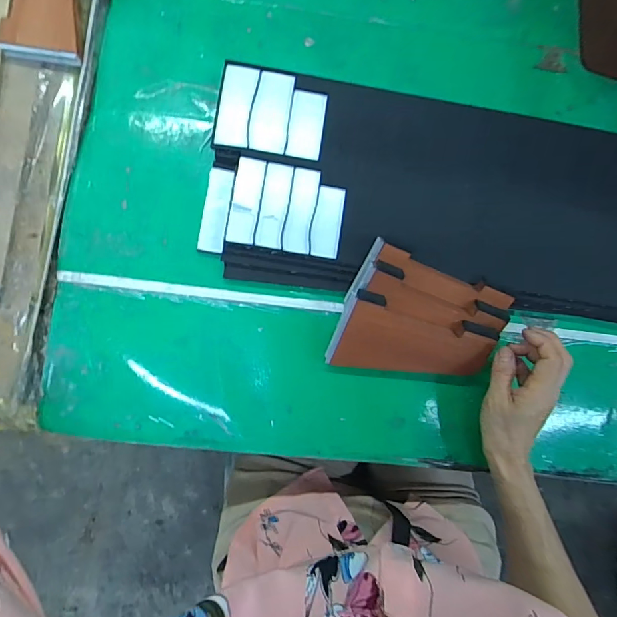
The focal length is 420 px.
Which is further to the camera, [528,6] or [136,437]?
[528,6]

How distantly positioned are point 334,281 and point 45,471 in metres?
0.995

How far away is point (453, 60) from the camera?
0.469 m

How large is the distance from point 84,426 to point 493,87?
22.16 inches

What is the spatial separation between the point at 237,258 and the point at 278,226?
2.07 inches

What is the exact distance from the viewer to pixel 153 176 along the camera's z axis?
44.7cm

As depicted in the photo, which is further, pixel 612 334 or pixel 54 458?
pixel 54 458

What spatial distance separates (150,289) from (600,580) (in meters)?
1.439

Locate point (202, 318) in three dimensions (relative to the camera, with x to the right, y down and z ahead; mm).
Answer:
(-109, 11, 435)

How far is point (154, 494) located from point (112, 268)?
821 millimetres

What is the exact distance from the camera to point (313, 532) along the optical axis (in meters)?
0.461

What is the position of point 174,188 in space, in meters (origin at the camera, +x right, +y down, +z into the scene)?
(-0.142, -0.127, 0.447)

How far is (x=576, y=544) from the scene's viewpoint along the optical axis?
3.863ft

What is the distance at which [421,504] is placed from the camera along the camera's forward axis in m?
0.519

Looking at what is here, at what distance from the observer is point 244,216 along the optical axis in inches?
16.82

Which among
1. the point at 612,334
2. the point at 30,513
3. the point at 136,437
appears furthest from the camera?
the point at 30,513

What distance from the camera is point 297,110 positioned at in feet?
1.469

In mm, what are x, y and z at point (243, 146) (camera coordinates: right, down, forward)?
(-67, -167, 438)

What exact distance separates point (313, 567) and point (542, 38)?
60.0cm

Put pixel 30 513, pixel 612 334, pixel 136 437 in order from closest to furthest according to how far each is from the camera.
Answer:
pixel 136 437, pixel 612 334, pixel 30 513

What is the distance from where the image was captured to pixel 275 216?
0.428 meters

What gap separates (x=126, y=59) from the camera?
0.456 metres

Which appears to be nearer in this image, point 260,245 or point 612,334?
point 260,245
